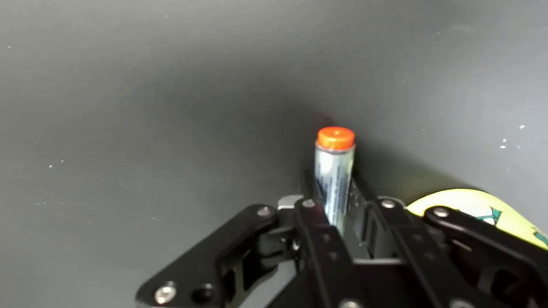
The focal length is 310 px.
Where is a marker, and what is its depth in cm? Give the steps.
Pixel: (334, 156)
Edge pixels: (315, 177), (349, 181)
Size in pixels = √((349 - 315)² + (181 - 177)²) = 34 px
True size ≈ 1.7 cm
Distance from the camera = focal length × true size / size in pixels = 310 × 1.7 / 34 = 15.5 cm
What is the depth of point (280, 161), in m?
0.17
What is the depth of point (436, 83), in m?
0.15
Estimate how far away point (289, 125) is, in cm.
16.2
